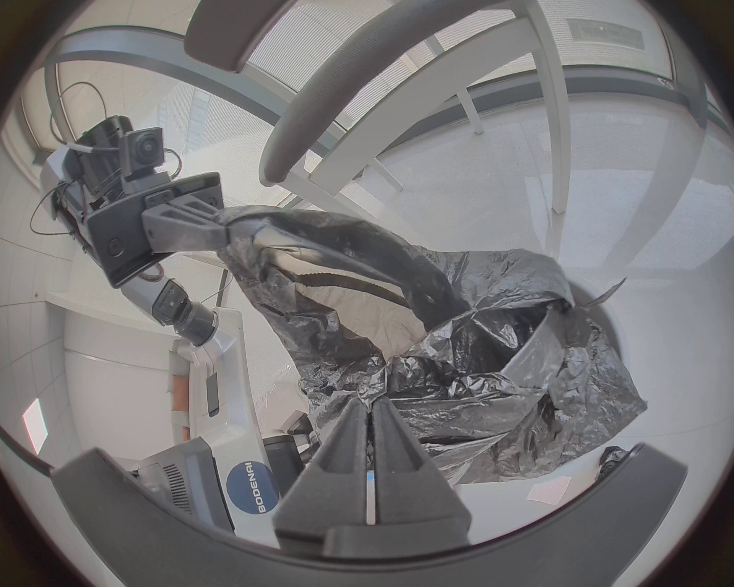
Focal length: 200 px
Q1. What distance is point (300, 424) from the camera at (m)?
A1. 0.400 m

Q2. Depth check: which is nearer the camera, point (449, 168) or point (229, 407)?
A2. Point (229, 407)

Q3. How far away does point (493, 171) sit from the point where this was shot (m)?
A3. 0.415 m

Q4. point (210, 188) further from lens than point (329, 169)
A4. No

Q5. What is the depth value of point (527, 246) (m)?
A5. 0.343 m

